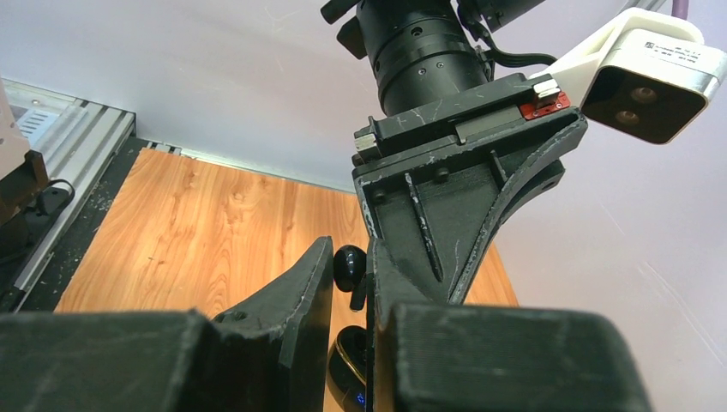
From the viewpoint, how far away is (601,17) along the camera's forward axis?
23.41 inches

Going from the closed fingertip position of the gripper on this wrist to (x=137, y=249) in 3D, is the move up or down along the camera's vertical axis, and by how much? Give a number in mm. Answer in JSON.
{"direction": "down", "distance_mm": 43}

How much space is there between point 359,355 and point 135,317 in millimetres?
140

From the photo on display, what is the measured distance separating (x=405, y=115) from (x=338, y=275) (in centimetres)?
7.8

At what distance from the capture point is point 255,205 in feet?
2.039

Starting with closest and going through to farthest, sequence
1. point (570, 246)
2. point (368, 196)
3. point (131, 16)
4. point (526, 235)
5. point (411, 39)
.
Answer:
1. point (368, 196)
2. point (411, 39)
3. point (131, 16)
4. point (570, 246)
5. point (526, 235)

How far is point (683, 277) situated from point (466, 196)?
485 millimetres

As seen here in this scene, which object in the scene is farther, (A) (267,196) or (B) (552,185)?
(A) (267,196)

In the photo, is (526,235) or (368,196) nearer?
(368,196)

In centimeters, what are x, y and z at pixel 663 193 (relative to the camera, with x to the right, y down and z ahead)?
(42.6, -1.4, 50.9)

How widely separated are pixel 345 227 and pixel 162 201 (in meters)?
0.301

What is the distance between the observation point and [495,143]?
0.157 meters

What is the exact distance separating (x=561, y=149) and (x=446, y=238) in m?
0.062

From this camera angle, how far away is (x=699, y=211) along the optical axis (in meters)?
0.467

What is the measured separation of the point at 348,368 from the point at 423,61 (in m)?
0.151

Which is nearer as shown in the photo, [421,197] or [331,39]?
[421,197]

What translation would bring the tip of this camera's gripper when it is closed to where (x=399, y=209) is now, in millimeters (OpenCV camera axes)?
(24, -15, 21)

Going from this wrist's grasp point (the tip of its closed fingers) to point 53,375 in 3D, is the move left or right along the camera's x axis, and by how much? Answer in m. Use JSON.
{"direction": "left", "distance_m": 0.020}

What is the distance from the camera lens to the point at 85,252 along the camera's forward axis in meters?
0.469

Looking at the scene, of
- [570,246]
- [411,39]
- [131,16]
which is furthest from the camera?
[570,246]

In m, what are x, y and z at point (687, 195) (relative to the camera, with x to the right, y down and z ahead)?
(0.435, -0.011, 0.483)

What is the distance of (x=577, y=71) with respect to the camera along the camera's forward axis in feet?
0.520

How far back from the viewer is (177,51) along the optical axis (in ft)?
1.928

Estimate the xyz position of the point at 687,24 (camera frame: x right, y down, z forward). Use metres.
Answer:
(0.134, -0.073, 0.149)

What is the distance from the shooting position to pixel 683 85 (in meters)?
0.145

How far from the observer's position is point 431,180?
169mm

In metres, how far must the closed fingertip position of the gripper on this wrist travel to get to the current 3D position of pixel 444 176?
0.056
